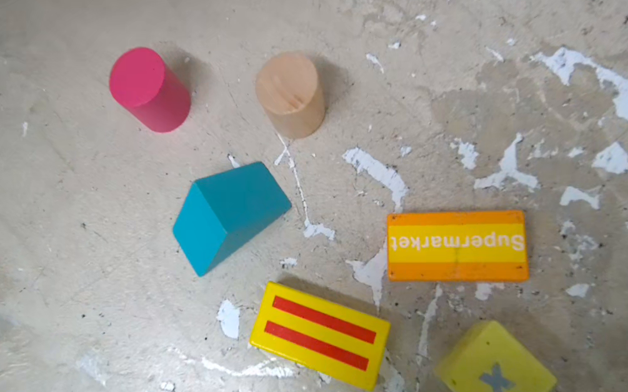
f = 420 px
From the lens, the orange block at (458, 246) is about 185 mm away.
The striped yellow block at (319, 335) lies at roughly 185 mm from the camera.
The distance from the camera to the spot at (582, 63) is 211 mm.
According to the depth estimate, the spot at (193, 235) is 203 mm from the camera.
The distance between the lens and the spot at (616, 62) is 209 mm.
